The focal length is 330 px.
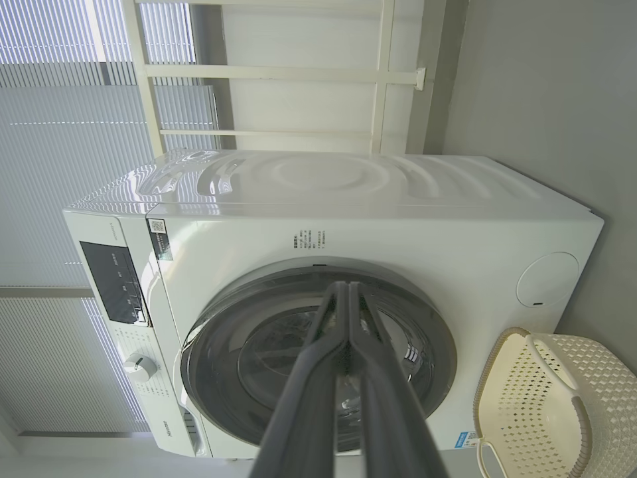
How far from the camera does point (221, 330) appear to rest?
50.6 centimetres

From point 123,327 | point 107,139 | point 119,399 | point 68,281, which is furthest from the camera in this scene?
point 119,399

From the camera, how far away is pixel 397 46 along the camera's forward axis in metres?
1.086

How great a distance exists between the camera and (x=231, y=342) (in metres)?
0.538

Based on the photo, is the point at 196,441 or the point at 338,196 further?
the point at 196,441

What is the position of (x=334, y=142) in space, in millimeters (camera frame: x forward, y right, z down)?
(1159, 59, -343)

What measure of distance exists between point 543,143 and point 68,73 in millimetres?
1421

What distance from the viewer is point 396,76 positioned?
1.012m

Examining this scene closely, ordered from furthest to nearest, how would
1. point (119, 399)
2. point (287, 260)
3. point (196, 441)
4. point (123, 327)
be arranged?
1. point (119, 399)
2. point (196, 441)
3. point (123, 327)
4. point (287, 260)

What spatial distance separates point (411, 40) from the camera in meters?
1.078

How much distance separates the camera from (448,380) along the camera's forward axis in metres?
0.546

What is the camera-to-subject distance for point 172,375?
1.985ft

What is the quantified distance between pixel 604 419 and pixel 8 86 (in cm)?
175.9

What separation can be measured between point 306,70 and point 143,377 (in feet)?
3.040

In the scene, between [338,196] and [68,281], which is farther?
[68,281]

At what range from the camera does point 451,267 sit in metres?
0.485

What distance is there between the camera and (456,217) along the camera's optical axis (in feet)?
1.487

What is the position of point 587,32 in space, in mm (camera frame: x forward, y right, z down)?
(494, 443, -341)

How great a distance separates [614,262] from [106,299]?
0.788 meters

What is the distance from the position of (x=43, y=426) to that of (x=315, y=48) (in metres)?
2.446

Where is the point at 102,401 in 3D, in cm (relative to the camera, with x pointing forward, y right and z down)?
(178.9, -115.5, 87.3)

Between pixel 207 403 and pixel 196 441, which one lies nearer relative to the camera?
pixel 207 403

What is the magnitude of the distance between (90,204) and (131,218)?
83 mm
